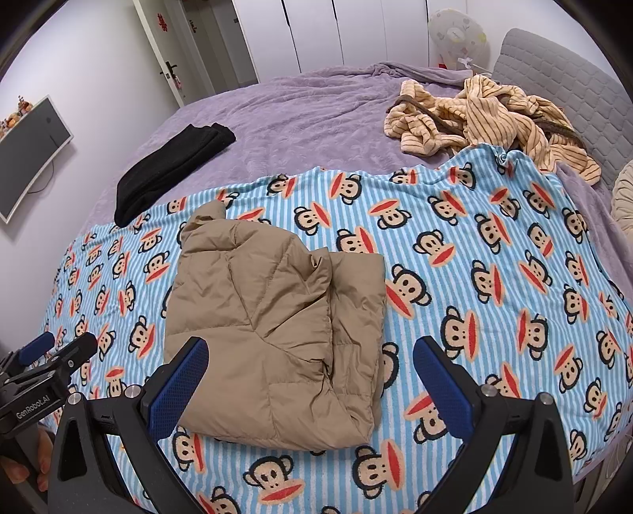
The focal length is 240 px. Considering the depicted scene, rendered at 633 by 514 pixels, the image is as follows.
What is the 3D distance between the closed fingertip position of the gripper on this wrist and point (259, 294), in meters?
0.154

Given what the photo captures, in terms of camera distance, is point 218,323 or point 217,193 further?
point 217,193

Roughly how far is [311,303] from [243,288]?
83 millimetres

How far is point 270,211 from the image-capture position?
0.501 metres

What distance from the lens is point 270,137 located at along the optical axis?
26.62 inches

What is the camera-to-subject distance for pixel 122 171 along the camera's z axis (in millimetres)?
815

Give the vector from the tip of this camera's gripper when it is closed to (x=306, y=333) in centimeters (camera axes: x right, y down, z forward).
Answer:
(-0.5, 3.1, 12.0)

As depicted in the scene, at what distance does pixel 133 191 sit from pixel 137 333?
46.2 centimetres

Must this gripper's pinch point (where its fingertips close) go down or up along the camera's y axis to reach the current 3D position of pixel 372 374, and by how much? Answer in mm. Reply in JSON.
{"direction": "down", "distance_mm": 72}

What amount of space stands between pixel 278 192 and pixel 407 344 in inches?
16.08

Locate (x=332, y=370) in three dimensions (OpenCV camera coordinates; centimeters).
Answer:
(2.5, 10.8, 24.4)

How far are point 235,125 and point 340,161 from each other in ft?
1.650

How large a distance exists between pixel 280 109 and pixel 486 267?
0.880m

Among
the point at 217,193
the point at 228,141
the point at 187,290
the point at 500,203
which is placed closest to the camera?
the point at 187,290

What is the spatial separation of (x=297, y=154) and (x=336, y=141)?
0.125 metres

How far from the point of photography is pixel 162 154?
0.694 meters

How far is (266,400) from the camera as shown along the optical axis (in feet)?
0.686

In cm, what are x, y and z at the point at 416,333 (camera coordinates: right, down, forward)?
(16.1, 9.5, 33.1)

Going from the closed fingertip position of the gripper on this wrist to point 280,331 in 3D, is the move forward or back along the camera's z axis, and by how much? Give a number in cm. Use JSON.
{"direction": "forward", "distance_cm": 12.4}

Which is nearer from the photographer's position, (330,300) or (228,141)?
(330,300)

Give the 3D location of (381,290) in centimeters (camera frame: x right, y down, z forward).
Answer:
(8.7, 2.6, 28.8)

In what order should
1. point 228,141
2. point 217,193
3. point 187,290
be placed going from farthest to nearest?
point 228,141
point 217,193
point 187,290

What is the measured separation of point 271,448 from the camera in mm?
193

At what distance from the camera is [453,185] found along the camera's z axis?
42.6 cm

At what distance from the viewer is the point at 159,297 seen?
423mm

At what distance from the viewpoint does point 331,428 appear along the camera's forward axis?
188mm

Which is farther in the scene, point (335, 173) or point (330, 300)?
point (335, 173)
